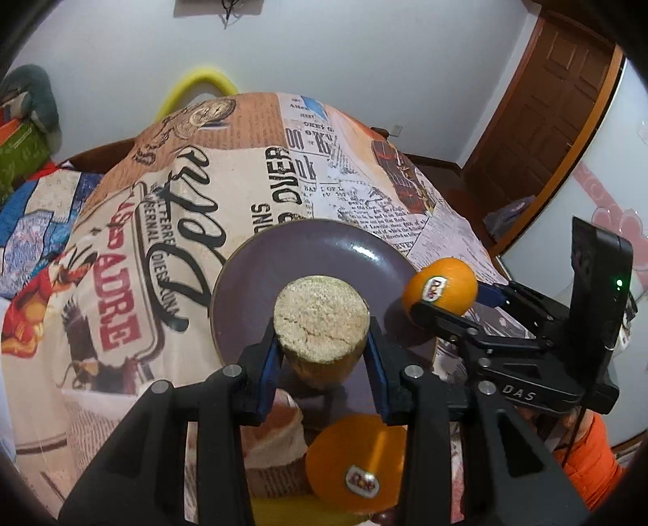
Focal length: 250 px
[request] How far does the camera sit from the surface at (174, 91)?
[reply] approx. 83.0 cm
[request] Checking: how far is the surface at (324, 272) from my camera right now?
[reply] approx. 23.4 cm
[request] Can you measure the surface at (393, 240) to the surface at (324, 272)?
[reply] approx. 11.8 cm
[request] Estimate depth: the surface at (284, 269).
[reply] approx. 22.4 cm
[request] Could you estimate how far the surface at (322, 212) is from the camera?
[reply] approx. 32.2 cm
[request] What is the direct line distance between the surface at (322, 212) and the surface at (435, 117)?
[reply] approx. 178.8 cm
